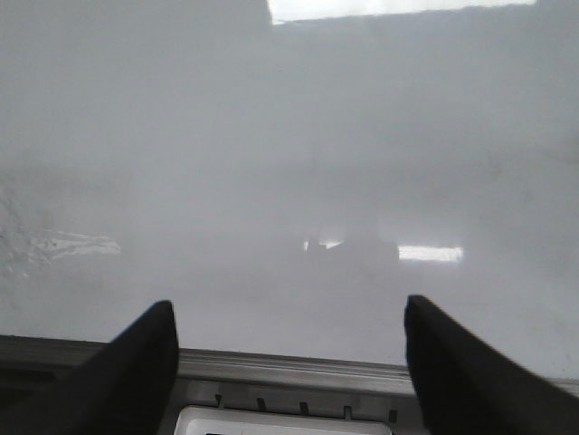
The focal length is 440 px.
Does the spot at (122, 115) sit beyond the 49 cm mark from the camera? No
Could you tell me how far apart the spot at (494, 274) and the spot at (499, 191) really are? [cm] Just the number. 5
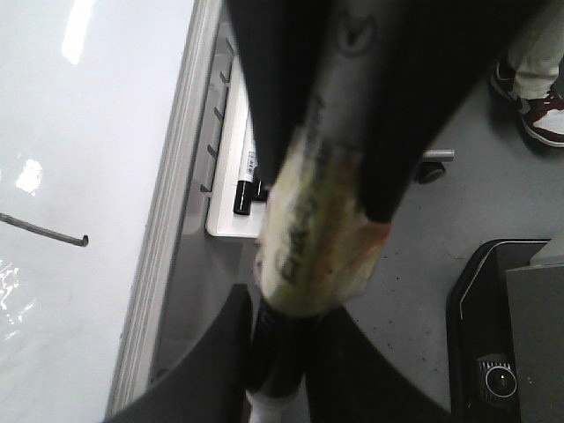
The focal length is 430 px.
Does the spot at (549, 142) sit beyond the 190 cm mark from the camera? No
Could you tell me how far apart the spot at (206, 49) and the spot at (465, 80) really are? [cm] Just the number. 25
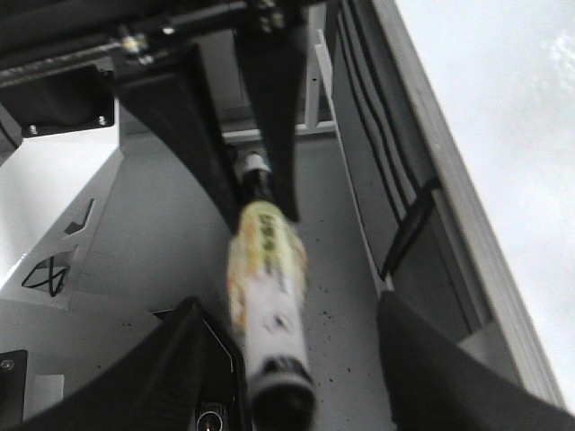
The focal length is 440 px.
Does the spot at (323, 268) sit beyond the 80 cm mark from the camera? Yes
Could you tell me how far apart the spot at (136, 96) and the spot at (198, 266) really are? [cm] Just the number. 112
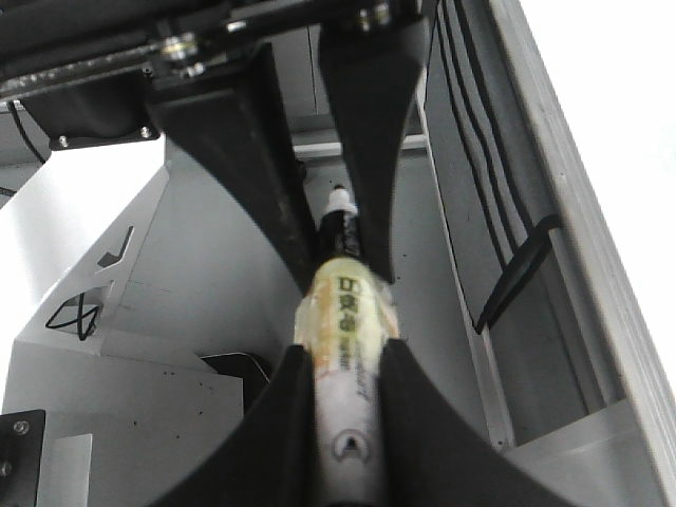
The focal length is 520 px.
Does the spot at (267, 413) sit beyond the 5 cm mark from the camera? Yes
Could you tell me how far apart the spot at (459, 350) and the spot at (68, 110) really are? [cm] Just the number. 90
